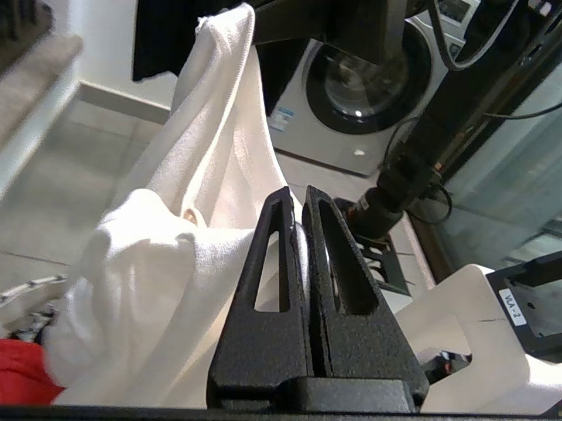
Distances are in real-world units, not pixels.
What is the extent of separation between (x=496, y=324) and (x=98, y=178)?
1175 millimetres

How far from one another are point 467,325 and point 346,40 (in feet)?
1.13

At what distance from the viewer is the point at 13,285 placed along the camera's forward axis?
34.45 inches

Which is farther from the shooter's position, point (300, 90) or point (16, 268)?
point (300, 90)

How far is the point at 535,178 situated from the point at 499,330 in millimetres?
1323

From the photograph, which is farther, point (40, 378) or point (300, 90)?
point (300, 90)

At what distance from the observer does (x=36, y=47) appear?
1.08 metres

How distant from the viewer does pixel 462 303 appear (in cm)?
43.9

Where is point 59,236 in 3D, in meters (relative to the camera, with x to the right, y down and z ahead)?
(-0.610, 0.071, 1.013)

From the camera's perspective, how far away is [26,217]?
3.303 feet

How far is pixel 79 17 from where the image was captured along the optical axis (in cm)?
121.6

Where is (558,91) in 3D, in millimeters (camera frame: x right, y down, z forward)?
(981, -422, 1388)

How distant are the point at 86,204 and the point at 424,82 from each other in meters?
1.26

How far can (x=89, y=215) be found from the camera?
110.1 cm

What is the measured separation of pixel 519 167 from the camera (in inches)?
59.21

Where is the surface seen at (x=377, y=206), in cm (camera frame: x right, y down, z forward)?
(17.7, -0.7, 71.3)

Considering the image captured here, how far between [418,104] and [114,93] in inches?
46.27

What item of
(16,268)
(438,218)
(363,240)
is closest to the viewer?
(363,240)

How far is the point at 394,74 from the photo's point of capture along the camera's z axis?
1.50 metres

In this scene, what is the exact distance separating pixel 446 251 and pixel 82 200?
1.38 meters

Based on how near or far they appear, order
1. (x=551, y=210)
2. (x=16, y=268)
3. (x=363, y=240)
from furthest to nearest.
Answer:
(x=551, y=210)
(x=16, y=268)
(x=363, y=240)

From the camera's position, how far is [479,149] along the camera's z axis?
5.318 feet
